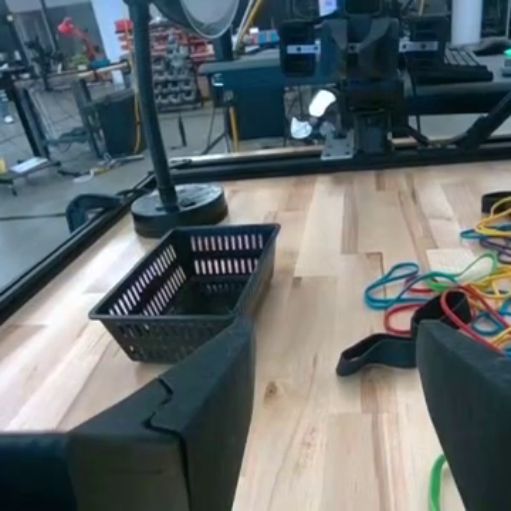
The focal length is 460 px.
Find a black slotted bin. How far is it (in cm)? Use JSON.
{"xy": [196, 284], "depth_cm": 48.8}
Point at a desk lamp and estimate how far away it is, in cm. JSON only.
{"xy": [186, 205], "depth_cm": 60.4}
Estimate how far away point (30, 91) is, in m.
3.490
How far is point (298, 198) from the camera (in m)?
0.645
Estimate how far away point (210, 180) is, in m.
0.783
